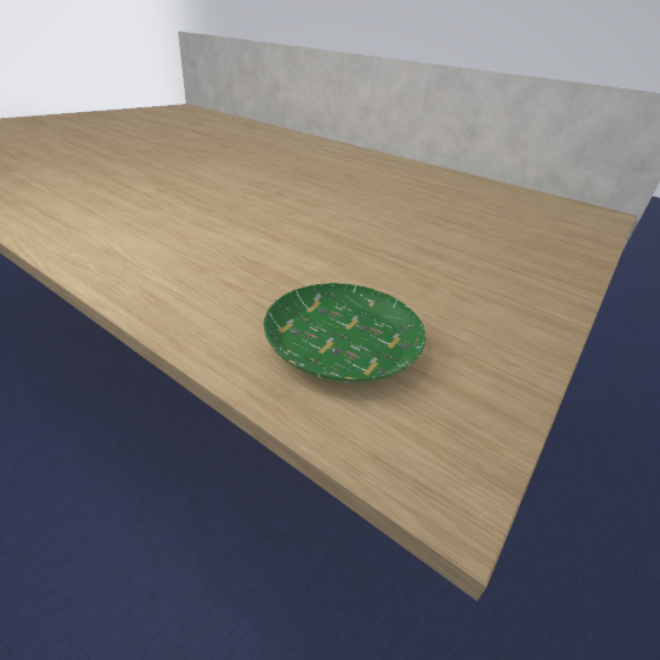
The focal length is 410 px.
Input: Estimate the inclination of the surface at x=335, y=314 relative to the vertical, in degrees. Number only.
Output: 90
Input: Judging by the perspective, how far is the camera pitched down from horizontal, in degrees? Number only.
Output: 36
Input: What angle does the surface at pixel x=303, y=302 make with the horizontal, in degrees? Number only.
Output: 40
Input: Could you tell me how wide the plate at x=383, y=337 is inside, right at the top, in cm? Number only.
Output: 21.1
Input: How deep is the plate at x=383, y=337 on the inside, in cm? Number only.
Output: 2.4
